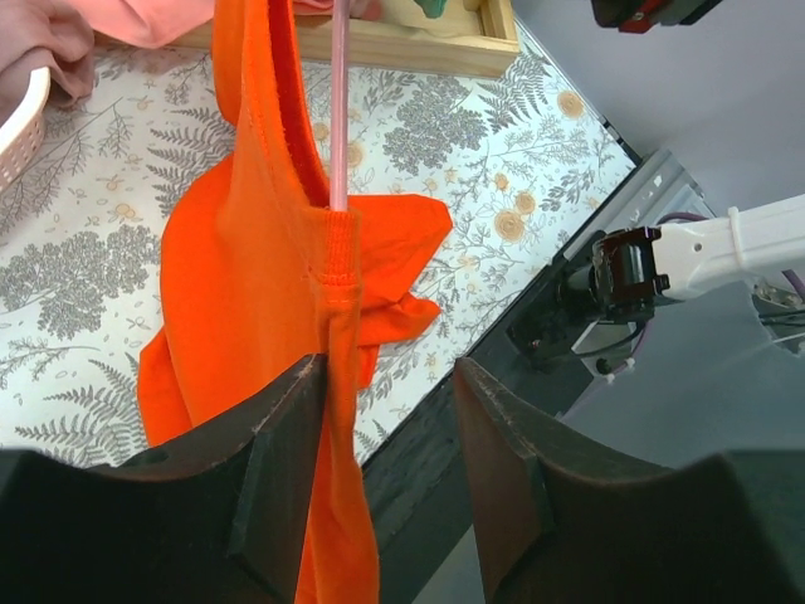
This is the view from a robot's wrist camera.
Looking through the camera, the white basket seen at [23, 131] is about 35.6 centimetres away.
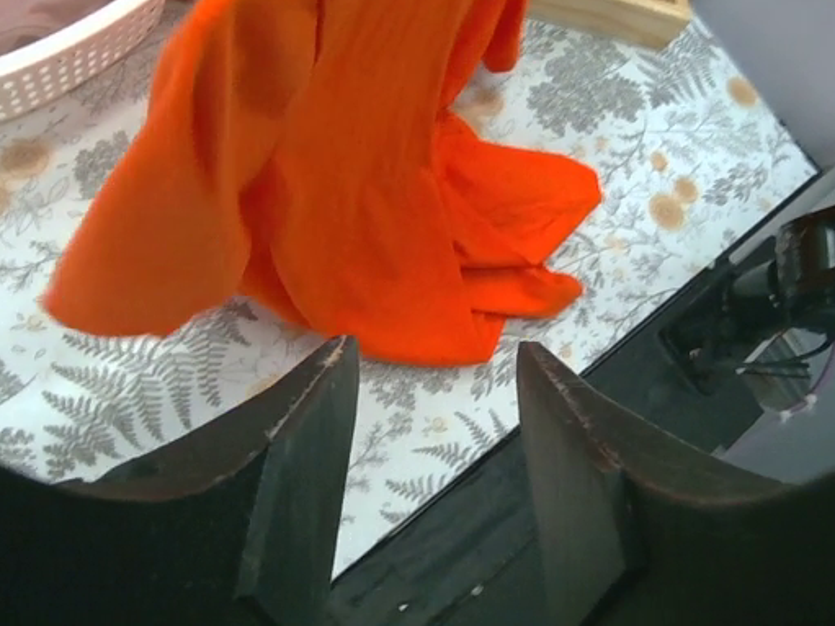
Looking through the camera, the white basket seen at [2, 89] is about 38.6 centimetres away.
